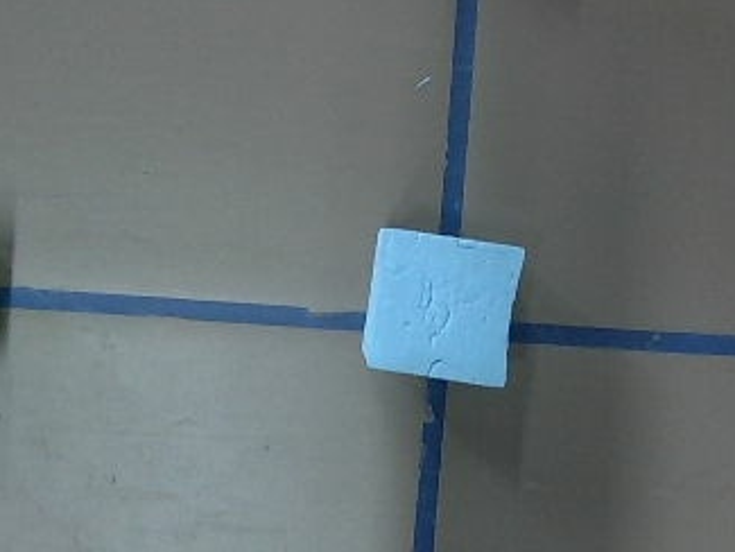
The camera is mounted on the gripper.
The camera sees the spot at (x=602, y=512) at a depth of 502 millimetres.
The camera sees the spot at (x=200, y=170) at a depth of 491 millimetres.
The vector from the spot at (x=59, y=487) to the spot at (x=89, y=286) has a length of 99 millimetres.
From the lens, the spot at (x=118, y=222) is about 492 millimetres away.
